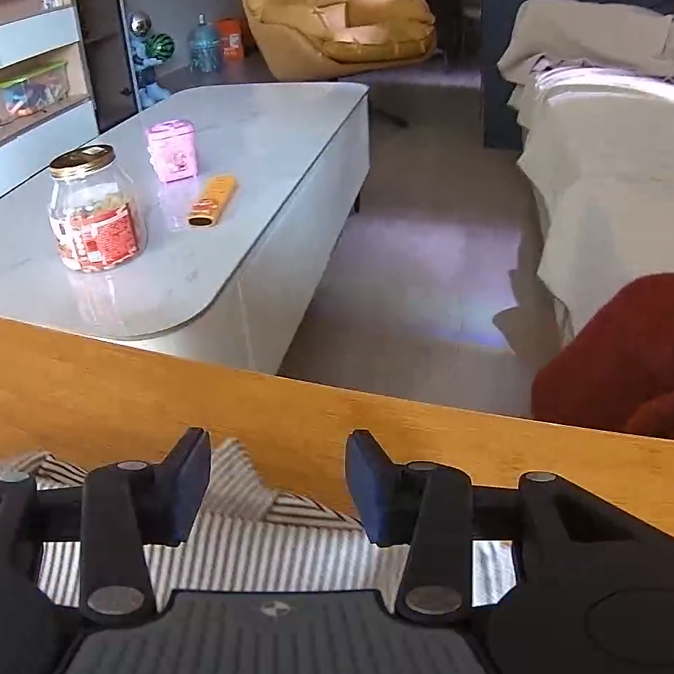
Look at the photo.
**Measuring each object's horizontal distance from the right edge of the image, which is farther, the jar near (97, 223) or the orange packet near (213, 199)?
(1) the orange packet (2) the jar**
(2) the jar

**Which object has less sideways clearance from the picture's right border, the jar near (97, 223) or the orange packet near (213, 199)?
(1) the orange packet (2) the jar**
(1) the orange packet

